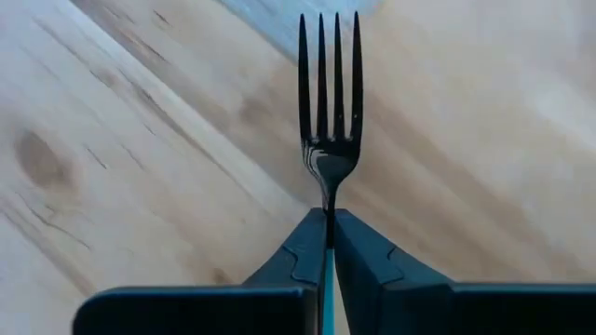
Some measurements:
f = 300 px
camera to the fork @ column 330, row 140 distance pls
roughly 110 mm
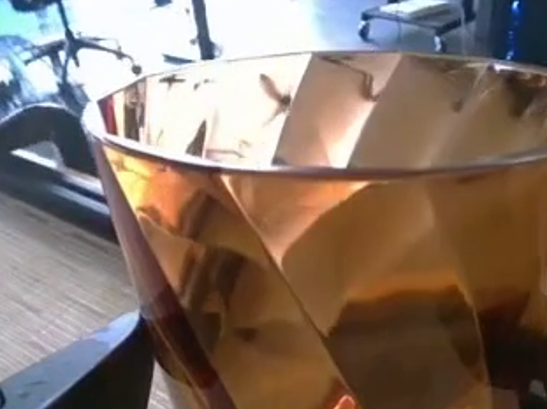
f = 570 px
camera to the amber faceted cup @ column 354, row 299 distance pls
roughly 75 mm
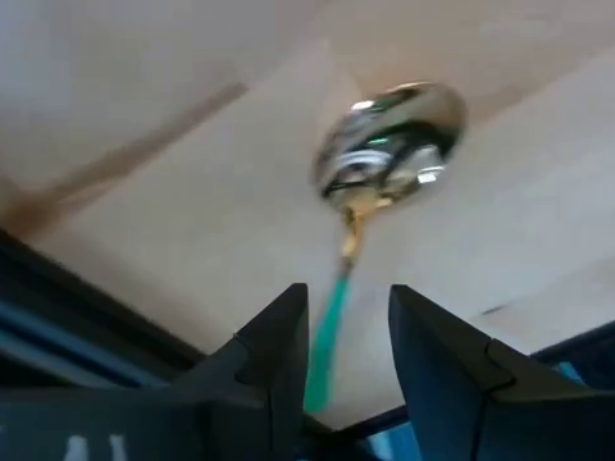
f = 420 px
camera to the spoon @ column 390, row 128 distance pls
roughly 138 mm
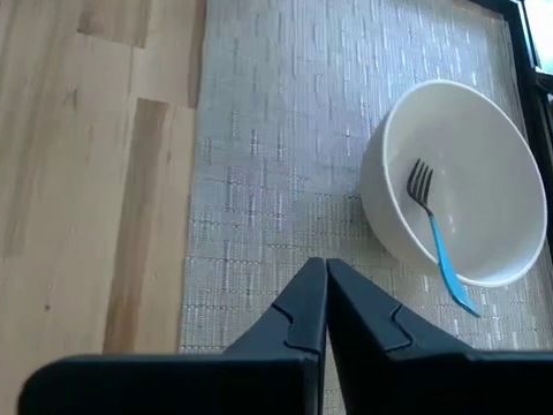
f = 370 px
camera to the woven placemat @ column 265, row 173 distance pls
roughly 282 mm
